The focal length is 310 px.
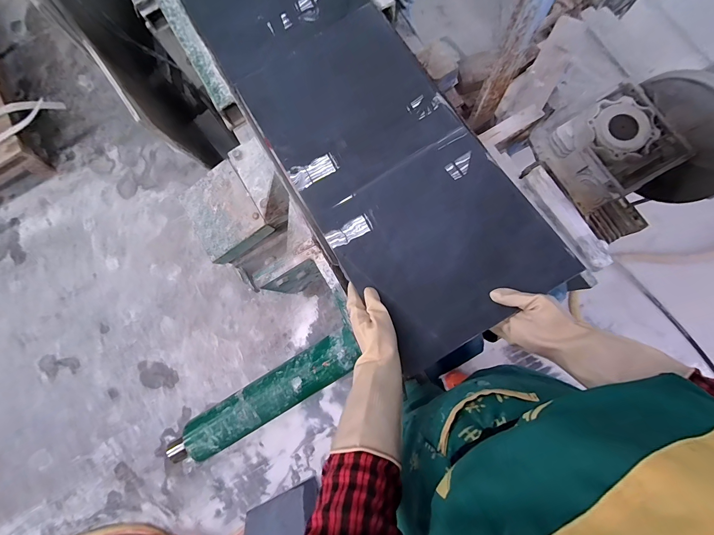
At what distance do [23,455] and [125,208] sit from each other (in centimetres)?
105.3

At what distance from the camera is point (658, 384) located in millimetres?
229

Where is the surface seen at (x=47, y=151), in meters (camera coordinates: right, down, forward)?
(-1.442, -0.542, 1.433)

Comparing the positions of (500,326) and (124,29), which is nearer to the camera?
(500,326)

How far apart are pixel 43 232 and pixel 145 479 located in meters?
1.171

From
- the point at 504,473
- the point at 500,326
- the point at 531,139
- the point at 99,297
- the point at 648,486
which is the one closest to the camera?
the point at 648,486

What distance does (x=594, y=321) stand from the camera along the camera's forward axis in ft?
3.931

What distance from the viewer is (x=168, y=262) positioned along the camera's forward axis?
1350mm

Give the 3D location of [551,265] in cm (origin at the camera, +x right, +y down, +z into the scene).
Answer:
(28.3, -0.2, 44.8)

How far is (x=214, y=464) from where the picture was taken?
1.190 m

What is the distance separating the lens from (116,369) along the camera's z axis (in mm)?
1266

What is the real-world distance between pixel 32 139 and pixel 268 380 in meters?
1.824

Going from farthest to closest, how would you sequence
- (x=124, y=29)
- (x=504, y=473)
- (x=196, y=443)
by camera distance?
1. (x=124, y=29)
2. (x=196, y=443)
3. (x=504, y=473)

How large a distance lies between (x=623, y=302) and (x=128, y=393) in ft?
6.643

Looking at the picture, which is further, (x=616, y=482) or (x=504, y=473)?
(x=504, y=473)

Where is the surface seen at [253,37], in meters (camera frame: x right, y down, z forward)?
(-0.200, -0.446, 0.596)

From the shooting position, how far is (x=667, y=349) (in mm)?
1150

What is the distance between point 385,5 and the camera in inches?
22.77

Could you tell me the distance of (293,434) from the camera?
1.204 meters

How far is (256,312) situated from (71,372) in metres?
0.815

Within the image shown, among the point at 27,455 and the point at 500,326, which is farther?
the point at 27,455

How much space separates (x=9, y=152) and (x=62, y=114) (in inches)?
14.40

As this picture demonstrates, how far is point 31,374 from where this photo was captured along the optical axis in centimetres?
129.4
